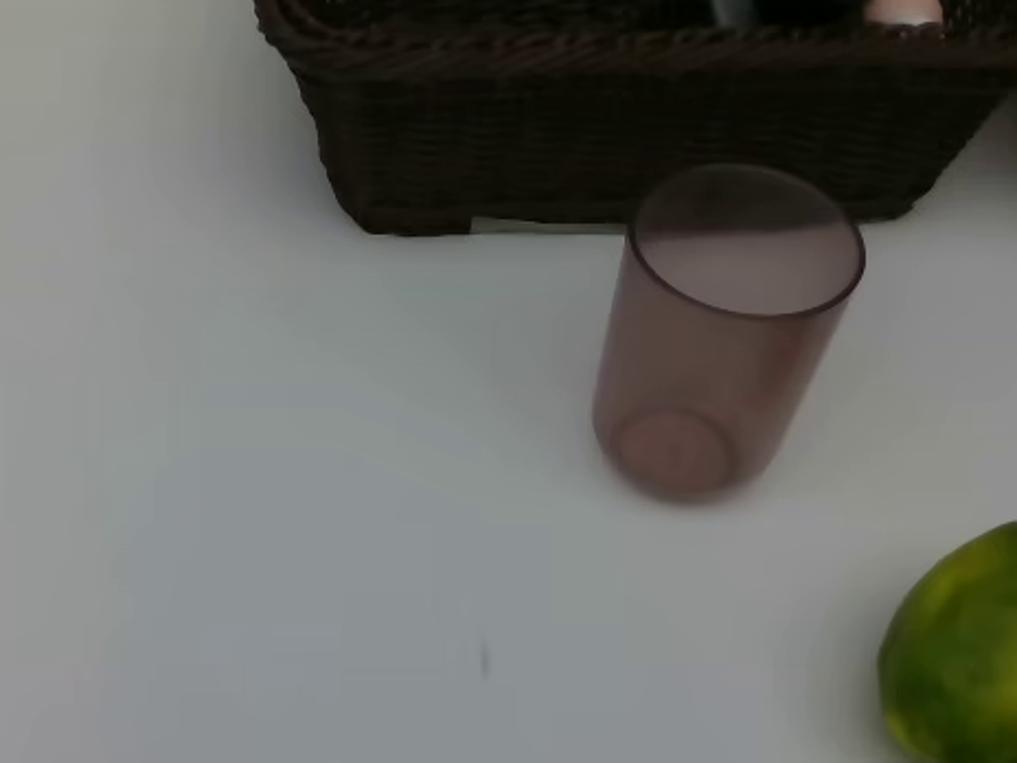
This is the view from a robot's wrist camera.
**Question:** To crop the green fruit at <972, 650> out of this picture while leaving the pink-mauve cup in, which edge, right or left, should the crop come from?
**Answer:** Right.

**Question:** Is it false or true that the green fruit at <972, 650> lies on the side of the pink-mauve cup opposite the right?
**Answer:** False.

